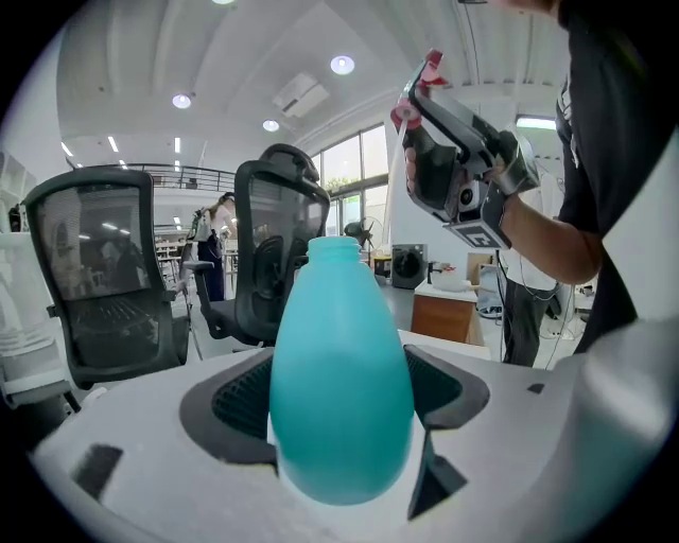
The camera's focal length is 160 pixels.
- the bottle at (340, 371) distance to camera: 6.9 cm
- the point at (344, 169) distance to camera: 439.7 cm
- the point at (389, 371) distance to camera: 7.3 cm
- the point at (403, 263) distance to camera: 290.5 cm
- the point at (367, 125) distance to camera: 357.6 cm
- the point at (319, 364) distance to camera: 7.2 cm
